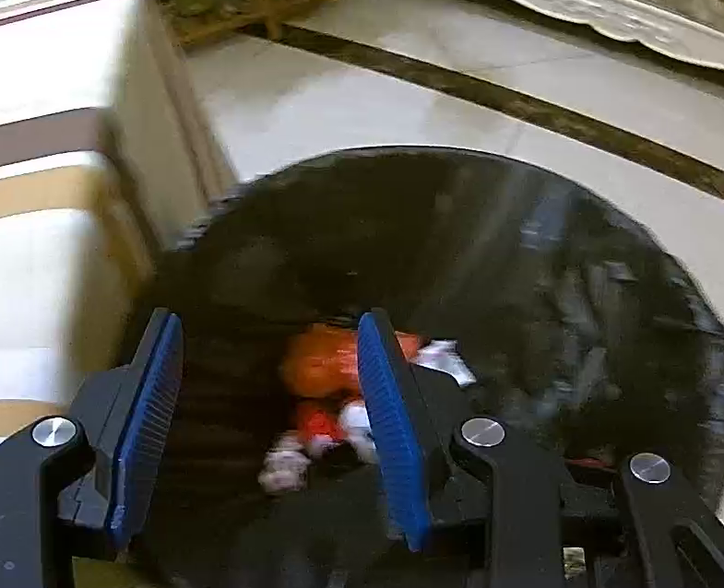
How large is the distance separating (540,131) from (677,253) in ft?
1.309

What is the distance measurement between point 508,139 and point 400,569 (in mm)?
1052

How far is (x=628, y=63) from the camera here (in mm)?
1296

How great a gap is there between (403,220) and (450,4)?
137.7 cm

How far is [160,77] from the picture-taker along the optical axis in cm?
32.1

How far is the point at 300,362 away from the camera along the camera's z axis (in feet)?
1.100

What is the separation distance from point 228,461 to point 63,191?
0.151 metres

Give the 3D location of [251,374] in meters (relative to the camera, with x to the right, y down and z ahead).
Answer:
(-0.061, 0.047, 0.317)

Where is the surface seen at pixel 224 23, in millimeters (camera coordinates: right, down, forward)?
(-337, -678, 1286)

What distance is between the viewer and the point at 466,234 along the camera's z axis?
31.9 cm

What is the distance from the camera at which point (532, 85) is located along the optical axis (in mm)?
1238

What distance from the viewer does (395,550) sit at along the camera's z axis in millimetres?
223

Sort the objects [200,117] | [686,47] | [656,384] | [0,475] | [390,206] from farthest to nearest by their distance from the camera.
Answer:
[686,47] → [200,117] → [390,206] → [656,384] → [0,475]

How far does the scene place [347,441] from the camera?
0.981 feet

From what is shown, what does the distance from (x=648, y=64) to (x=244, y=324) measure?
143.1cm

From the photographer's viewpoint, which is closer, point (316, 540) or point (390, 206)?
point (316, 540)

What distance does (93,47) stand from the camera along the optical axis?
249 millimetres

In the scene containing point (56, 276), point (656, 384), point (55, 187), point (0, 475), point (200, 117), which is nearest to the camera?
point (0, 475)

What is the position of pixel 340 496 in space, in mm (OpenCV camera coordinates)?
(-7, 94, 251)

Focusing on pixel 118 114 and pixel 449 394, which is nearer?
pixel 449 394

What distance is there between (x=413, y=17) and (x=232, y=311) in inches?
53.10

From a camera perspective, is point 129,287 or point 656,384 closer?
point 129,287

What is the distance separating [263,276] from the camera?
1.023ft
